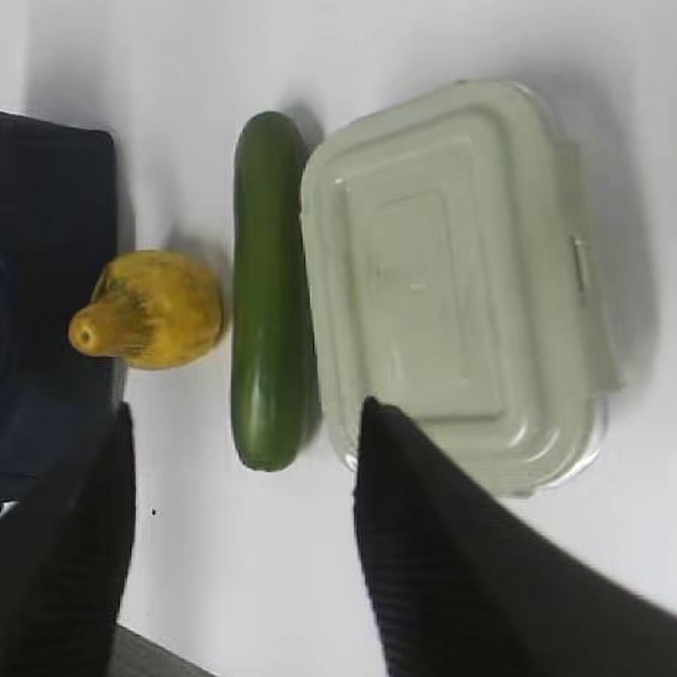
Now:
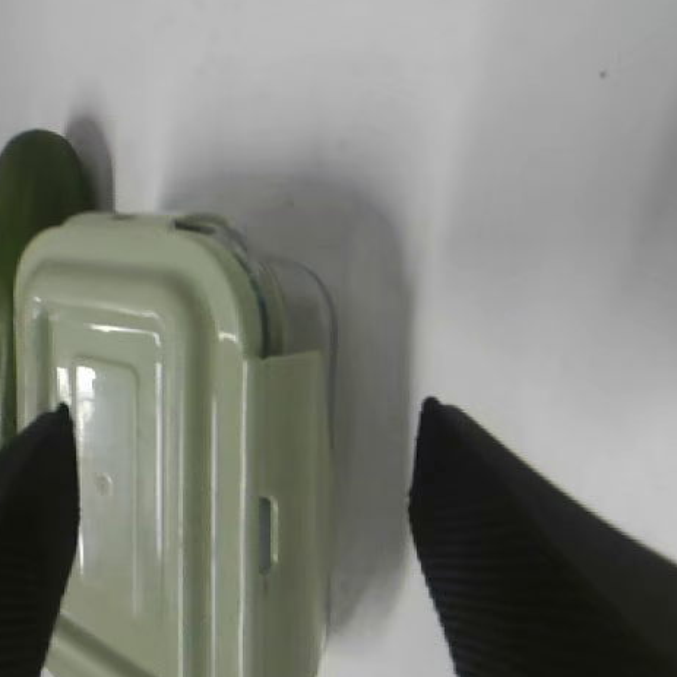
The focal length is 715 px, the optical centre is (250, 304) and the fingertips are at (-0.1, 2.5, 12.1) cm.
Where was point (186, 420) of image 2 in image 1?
[501, 199]
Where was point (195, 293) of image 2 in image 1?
[495, 111]
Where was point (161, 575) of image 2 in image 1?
[491, 319]
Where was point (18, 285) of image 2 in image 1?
[306, 184]
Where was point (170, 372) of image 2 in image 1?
[480, 172]
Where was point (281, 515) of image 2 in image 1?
[585, 249]
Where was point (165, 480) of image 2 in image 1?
[485, 251]
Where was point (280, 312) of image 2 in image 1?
[549, 119]
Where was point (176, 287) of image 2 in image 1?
[479, 112]
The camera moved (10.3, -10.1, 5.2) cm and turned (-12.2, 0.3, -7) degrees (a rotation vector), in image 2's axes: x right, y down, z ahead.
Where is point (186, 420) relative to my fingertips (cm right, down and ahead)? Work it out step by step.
In image 1: (501, 199)
Lens distortion: small
With the camera's turn undone = (501, 199) rotated by (12.2, -0.3, 7) degrees = (531, 70)
Disparity in y = 70 - 420 = -350 px
Pixels from centre = 70 - 304 = -234 px
Depth = (focal length · move down - pixels from centre · move ahead) / disparity = (715 · (-10.1) - (-234) · 5.2) / (-350) = (-7221.5 - (-1216.8)) / (-350) = -6004.7 / (-350) = 17.2 cm
Right of the camera = (x - centre x) · depth / focal length = (186 - 250) · 17.2 / 715 = -1.5 cm
Down from the camera = (y - centre y) · depth / focal length = (420 - 304) · 17.2 / 715 = 2.8 cm
From the fingertips = (right, down, depth) - fingertips = (-1.5, 2.8, 17.2) - (-0.1, 2.5, 12.1) = (-1.4, 0.3, 5.1) cm
Between the fingers? no
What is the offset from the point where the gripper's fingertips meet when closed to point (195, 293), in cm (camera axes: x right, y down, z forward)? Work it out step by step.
In image 1: (495, 111)
Lens distortion: small
With the camera's turn undone = (495, 111) rotated by (12.2, -0.3, 7) degrees = (544, -29)
Disparity in x = 544 - 195 = 349 px
Pixels from centre = 544 - 250 = 294 px
Depth = (focal length · move right - pixels from centre · move ahead) / disparity = (715 · 10.3 - 294 · 5.2) / 349 = (7364.5 - 1528.8) / 349 = 5835.7 / 349 = 16.7 cm
Right of the camera = (x - centre x) · depth / focal length = (195 - 250) · 16.7 / 715 = -1.3 cm
Down from the camera = (y - centre y) · depth / focal length = (293 - 304) · 16.7 / 715 = -0.3 cm
From the fingertips = (right, down, depth) - fingertips = (-1.3, -0.3, 16.7) - (-0.1, 2.5, 12.1) = (-1.2, -2.8, 4.6) cm
Between the fingers? no
